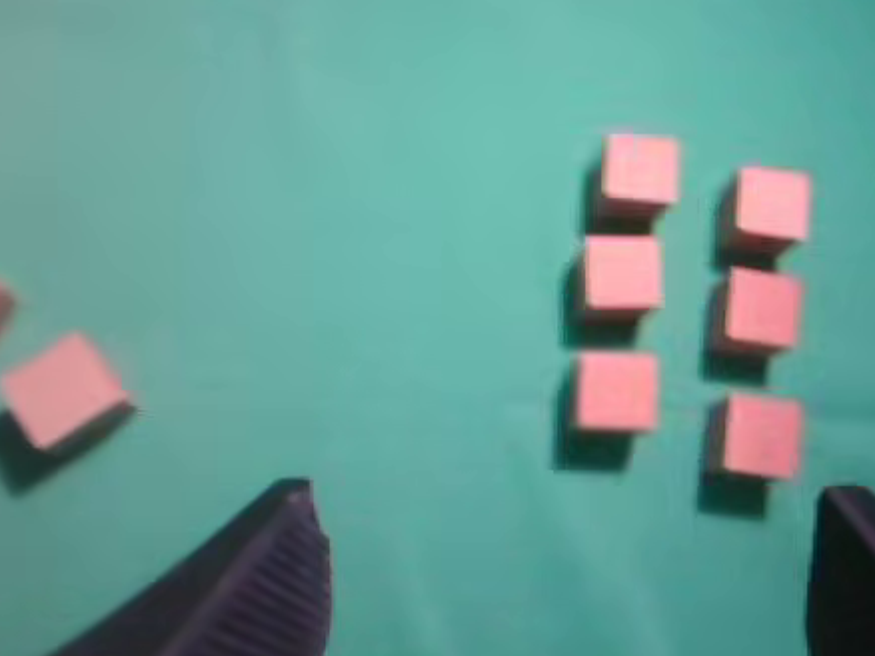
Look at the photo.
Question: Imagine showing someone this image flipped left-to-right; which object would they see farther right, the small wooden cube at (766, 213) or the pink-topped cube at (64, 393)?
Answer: the pink-topped cube

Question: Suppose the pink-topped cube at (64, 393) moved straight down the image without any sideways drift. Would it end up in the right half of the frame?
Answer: no

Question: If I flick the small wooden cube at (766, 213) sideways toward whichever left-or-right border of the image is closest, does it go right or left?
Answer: right

